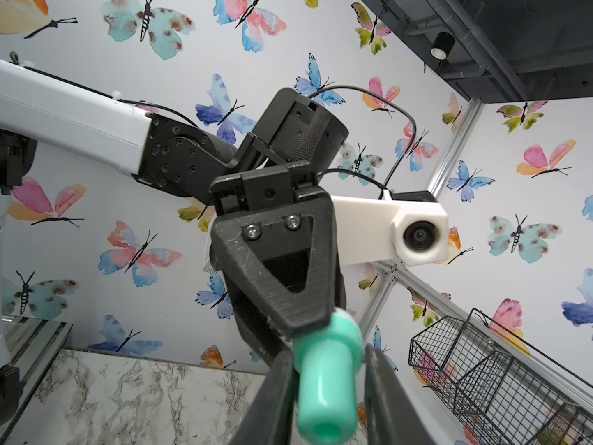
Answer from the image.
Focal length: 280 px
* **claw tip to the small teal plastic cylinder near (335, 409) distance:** 0.03 meters
